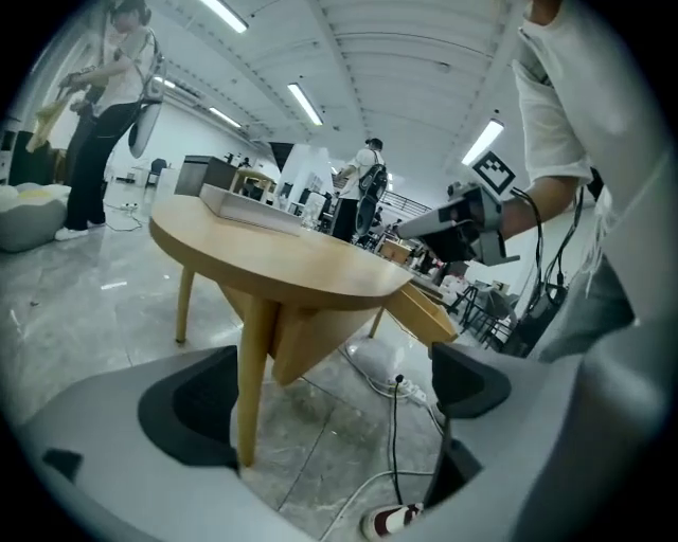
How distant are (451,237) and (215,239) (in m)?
0.30

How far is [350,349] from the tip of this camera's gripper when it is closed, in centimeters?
73.6

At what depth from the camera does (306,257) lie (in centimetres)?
18.7

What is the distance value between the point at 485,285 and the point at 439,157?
2772 mm

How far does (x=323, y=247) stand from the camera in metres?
0.33

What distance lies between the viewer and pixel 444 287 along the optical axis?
3110mm

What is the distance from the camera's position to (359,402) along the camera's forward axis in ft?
1.56

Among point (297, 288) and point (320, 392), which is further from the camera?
point (320, 392)

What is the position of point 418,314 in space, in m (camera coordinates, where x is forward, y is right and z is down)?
(0.453, 0.251, 0.144)

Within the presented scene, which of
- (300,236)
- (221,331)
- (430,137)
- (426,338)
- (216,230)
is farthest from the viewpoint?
(430,137)

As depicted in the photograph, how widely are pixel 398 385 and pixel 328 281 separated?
2.359 ft

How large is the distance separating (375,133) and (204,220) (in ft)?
13.73

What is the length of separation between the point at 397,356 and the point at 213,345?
0.92 meters

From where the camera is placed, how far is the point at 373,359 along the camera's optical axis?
2.437 ft

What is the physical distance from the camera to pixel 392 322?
126.2cm

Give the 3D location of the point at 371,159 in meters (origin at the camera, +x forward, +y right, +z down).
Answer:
(1.624, 0.388, -1.272)

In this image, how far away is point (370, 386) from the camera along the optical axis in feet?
1.85

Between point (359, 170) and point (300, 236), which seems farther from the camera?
point (359, 170)

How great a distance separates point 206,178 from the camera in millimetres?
1117

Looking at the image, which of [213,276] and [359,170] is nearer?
[213,276]

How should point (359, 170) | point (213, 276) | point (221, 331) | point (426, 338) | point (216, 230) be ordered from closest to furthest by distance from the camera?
point (213, 276), point (216, 230), point (426, 338), point (221, 331), point (359, 170)

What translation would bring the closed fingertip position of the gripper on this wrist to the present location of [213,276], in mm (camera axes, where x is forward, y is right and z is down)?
(-20, -90, -48)

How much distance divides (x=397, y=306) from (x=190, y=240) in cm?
51.7

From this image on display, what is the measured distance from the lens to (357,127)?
2.89m

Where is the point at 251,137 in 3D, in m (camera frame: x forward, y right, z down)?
(4.350, -3.096, -4.740)

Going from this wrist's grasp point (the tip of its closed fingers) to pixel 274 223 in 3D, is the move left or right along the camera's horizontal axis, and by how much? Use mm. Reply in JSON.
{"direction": "left", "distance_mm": 120}

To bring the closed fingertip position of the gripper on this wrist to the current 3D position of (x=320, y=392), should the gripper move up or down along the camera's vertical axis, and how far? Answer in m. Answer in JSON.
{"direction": "down", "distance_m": 0.371}
